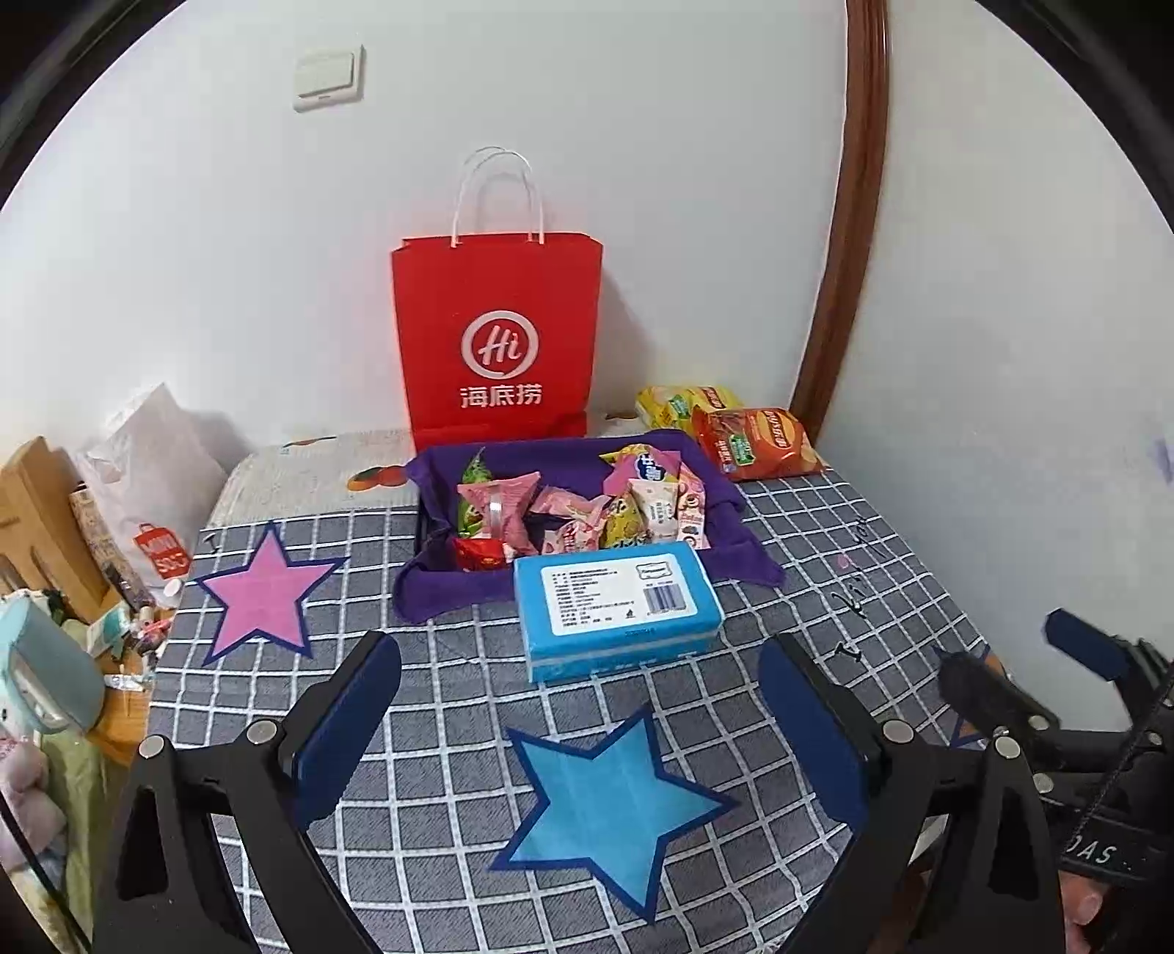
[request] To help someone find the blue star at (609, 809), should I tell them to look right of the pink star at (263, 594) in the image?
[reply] yes
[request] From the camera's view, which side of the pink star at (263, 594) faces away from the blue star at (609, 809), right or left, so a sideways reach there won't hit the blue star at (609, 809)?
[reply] left
